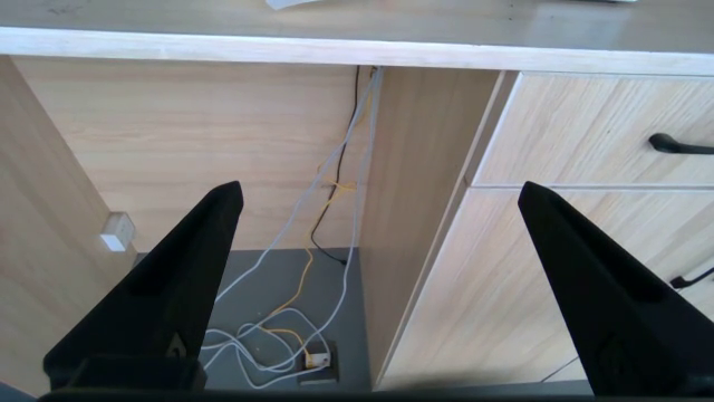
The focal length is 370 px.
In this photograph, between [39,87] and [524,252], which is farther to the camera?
[39,87]

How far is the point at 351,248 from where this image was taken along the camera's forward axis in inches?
51.44

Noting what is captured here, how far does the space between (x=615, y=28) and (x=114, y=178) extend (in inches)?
44.39

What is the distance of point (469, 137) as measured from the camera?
0.354 metres

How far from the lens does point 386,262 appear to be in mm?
793

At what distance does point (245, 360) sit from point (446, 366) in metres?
0.587

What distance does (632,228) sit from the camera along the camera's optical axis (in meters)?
0.455

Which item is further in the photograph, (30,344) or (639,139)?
(30,344)

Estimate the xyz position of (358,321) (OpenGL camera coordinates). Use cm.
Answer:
(-0.5, -34.8, -117.6)

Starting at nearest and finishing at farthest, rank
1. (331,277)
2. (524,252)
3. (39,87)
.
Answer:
(524,252) → (39,87) → (331,277)

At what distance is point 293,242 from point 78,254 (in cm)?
59.5

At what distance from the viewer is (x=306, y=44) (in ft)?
0.790

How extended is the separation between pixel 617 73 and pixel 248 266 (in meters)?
1.178

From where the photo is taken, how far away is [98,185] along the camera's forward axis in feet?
3.391

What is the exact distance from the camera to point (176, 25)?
0.793 feet

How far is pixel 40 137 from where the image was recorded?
83.9 cm

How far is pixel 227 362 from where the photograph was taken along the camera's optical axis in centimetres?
108.7

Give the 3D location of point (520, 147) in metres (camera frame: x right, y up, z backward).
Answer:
(0.141, 0.054, -0.334)

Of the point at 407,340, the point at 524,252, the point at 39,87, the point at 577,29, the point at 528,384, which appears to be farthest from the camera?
the point at 528,384

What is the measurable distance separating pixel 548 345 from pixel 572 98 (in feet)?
2.070

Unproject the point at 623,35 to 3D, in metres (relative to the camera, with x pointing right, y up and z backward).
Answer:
(0.200, 0.133, -0.291)

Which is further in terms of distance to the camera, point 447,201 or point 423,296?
point 423,296

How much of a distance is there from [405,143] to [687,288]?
0.497 m
